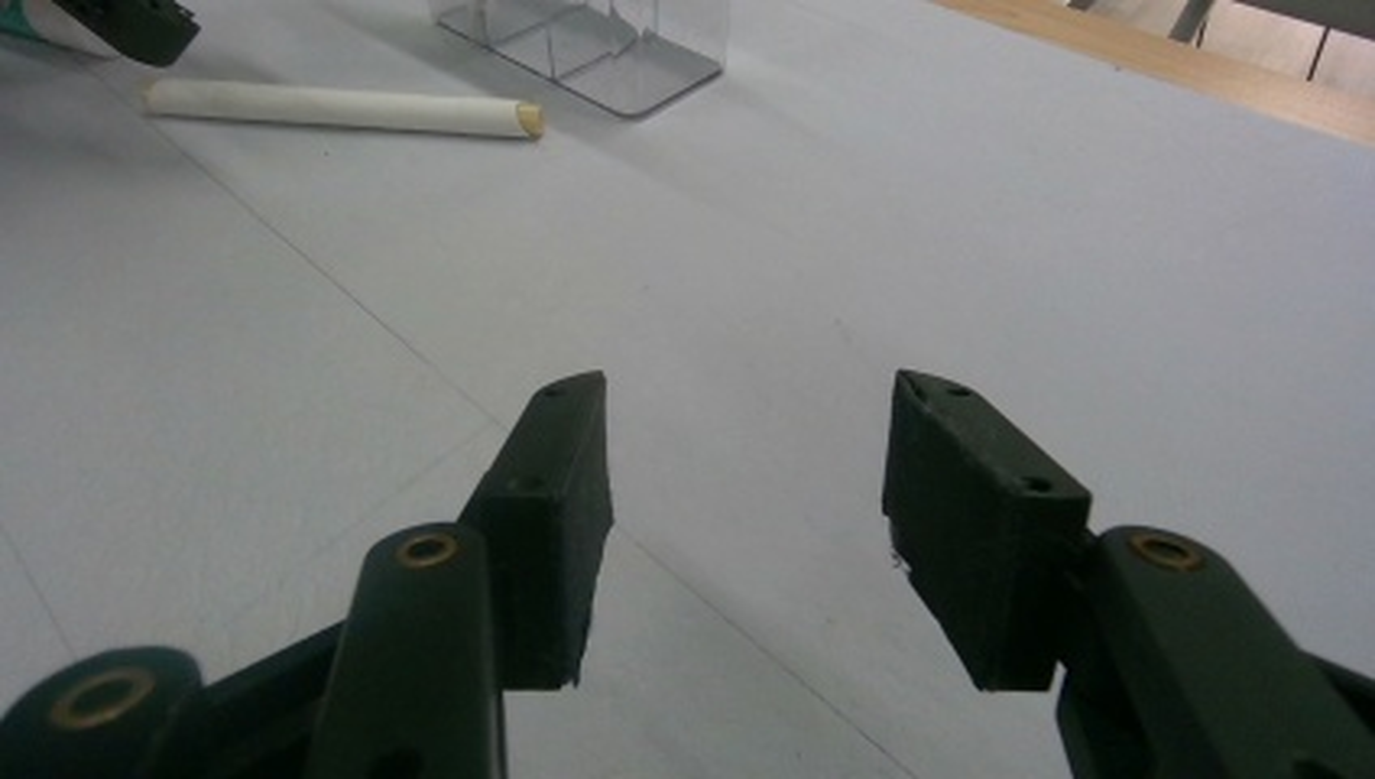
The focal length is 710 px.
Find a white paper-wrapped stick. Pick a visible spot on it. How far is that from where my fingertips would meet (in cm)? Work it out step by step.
Where the fingertips would meet: pixel (741, 429), depth ≈ 11.2 cm
White paper-wrapped stick: pixel (342, 108), depth ≈ 25.2 cm
Ahead = object depth - fingertip depth = 25.2 - 11.2 = 14.0 cm
Right of the fingertips ≈ -13.2 cm
Down from the fingertips ≈ -10.7 cm
Distance = √(ahead² + right² + down²) = √(14.0² + (-13.2)² + (-10.7)²) = 22.0 cm
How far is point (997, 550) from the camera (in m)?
0.073
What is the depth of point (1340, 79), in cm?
154.4
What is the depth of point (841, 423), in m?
0.179
